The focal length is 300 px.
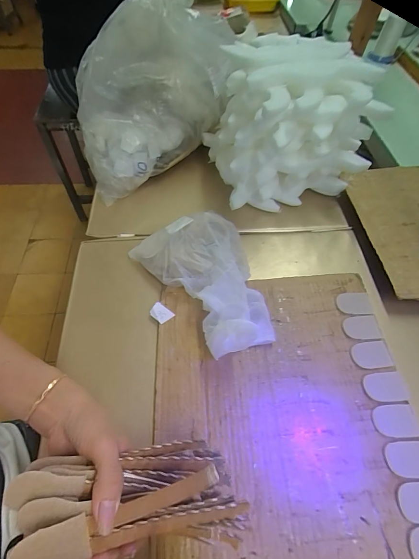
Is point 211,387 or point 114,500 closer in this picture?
point 114,500

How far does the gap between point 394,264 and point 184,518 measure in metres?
0.397

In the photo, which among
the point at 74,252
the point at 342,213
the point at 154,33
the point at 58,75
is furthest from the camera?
the point at 74,252

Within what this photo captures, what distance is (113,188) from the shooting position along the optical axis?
50.8cm

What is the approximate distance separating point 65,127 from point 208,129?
2.356 feet

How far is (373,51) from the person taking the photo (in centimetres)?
75.7

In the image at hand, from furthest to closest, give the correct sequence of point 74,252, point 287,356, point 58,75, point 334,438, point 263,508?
1. point 74,252
2. point 58,75
3. point 287,356
4. point 334,438
5. point 263,508

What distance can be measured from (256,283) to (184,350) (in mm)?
140

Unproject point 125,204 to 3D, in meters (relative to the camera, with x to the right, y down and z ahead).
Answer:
(-0.145, -0.130, 0.514)

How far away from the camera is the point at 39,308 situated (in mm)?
1150

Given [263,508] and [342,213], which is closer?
[263,508]

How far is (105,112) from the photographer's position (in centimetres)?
46.7

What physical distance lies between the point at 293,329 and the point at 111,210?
0.355m

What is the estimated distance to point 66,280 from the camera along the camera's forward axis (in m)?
1.235

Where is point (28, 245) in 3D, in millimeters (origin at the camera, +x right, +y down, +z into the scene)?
(-807, -151, 1318)

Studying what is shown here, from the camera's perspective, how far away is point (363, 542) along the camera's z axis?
269 mm

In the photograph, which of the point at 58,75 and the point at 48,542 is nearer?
the point at 48,542

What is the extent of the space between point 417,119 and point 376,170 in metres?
0.307

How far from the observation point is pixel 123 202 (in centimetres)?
51.3

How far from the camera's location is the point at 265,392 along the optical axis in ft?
1.115

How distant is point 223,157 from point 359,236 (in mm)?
261

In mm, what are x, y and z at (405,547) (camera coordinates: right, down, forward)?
(178, 243, 268)

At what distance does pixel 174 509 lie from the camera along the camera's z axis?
210 mm
